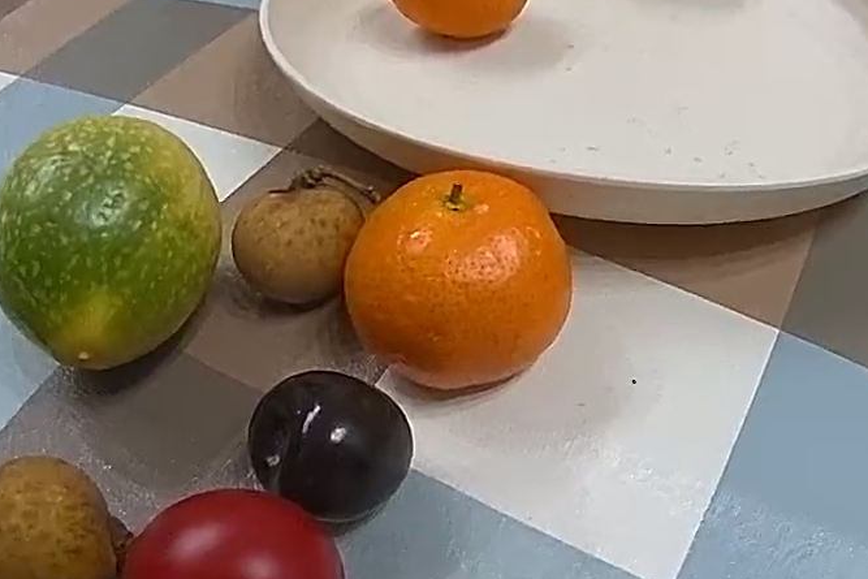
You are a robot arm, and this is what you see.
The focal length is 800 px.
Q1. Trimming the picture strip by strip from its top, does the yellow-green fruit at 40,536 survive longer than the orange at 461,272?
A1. yes

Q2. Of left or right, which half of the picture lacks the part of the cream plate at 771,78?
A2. left

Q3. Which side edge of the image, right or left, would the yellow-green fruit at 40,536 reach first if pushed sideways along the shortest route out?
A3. left

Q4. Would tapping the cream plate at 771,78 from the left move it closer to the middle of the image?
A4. no

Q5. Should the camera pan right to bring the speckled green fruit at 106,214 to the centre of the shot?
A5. no

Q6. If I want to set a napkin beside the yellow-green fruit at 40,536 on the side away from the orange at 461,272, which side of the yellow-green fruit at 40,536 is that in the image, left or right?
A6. left

